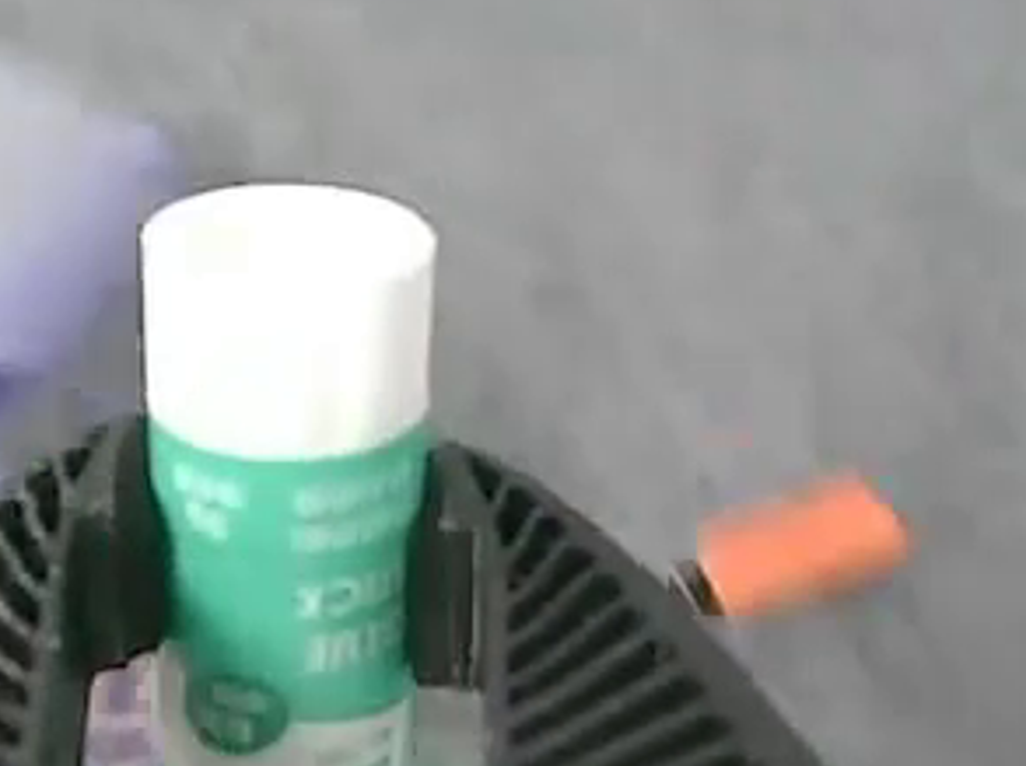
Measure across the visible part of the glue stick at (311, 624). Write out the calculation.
True span ≈ 1.8 cm
Edges: (173, 624), (404, 624)
Span in pixels = 404 - 173 = 231 px
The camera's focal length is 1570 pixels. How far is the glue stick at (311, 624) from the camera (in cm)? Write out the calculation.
Depth = focal length * true span / span in pixels = 1570 * 1.8 / 231 = 12.2 cm
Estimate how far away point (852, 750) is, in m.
0.302
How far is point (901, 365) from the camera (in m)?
0.346
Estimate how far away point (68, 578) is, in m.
0.113
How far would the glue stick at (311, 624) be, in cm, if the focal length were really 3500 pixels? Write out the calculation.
Depth = focal length * true span / span in pixels = 3500 * 1.8 / 231 = 27.3 cm
